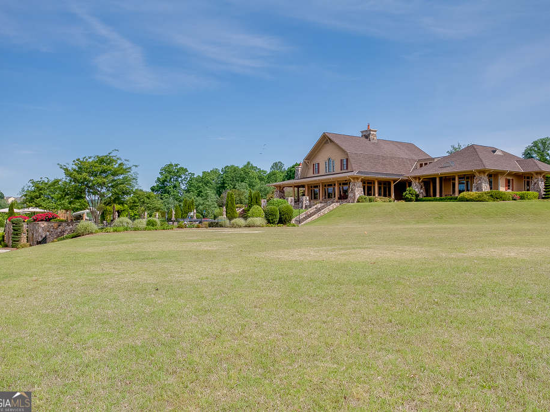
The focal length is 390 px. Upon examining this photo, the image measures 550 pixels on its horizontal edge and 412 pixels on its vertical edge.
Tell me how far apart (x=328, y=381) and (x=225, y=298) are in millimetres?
2753

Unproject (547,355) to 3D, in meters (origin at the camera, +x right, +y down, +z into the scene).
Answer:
(2.46, 1.35, 3.49)

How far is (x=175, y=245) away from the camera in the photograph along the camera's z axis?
45.8 ft

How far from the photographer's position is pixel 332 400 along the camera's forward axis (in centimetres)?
287

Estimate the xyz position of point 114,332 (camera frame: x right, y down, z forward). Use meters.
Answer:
(-1.76, 1.39, 4.28)

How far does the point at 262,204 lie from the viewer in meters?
47.7

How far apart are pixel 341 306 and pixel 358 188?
120 feet

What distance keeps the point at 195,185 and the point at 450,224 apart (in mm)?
56587

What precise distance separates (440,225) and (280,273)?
1961 centimetres

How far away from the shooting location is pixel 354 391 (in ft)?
9.77

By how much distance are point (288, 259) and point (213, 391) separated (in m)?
6.39

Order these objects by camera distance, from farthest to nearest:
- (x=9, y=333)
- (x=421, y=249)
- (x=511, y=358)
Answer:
(x=421, y=249) > (x=9, y=333) > (x=511, y=358)

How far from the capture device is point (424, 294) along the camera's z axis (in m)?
5.64

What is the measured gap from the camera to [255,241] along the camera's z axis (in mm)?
14805

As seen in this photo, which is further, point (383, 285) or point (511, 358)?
point (383, 285)

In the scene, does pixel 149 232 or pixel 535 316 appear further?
pixel 149 232

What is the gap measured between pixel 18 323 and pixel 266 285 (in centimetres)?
343

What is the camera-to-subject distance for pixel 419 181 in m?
42.5

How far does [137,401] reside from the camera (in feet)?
9.53

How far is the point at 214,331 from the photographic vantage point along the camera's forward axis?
4.28m

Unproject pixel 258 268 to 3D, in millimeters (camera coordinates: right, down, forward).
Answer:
(-337, 1306, 8082)

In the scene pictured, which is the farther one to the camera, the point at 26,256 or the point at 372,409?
the point at 26,256

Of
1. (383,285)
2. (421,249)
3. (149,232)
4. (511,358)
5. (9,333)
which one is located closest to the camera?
(511,358)
